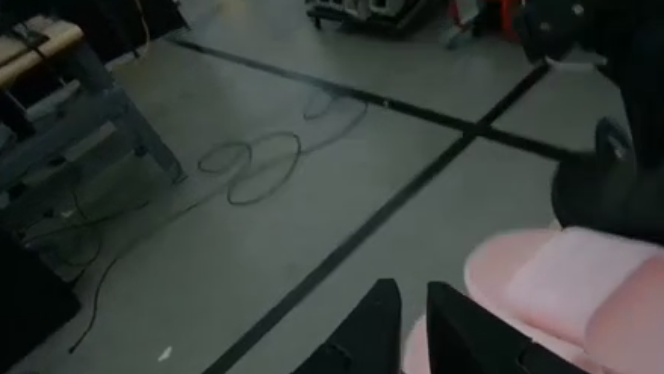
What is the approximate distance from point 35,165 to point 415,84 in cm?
174.2

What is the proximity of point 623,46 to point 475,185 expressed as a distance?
1.558 metres

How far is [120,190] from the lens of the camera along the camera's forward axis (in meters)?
2.709

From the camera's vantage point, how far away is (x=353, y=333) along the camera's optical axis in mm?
76

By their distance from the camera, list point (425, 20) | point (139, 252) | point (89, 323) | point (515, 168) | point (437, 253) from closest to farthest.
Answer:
point (437, 253)
point (515, 168)
point (89, 323)
point (139, 252)
point (425, 20)

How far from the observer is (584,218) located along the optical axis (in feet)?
1.211

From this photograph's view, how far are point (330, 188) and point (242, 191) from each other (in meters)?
0.452

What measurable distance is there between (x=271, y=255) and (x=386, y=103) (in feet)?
3.234

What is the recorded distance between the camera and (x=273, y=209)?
2115 millimetres

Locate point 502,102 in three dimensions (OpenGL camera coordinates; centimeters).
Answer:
(74.4, 36.7, -210.5)

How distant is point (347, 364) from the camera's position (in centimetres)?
6.6

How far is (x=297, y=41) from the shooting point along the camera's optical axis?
11.127 ft

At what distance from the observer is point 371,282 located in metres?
1.628

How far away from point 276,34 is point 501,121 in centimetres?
210.4

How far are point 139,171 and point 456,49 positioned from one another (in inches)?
72.31

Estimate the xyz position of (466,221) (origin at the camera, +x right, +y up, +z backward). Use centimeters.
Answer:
(47.1, -12.2, -167.7)

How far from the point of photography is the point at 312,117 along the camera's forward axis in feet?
8.439

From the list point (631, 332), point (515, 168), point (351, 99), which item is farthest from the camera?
point (351, 99)

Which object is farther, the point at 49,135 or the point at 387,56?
the point at 387,56

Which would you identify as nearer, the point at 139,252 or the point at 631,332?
the point at 631,332

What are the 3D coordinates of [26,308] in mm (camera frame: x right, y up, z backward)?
(-1190, -476, -1964)

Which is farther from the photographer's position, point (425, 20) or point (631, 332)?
point (425, 20)

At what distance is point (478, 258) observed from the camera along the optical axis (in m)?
0.388
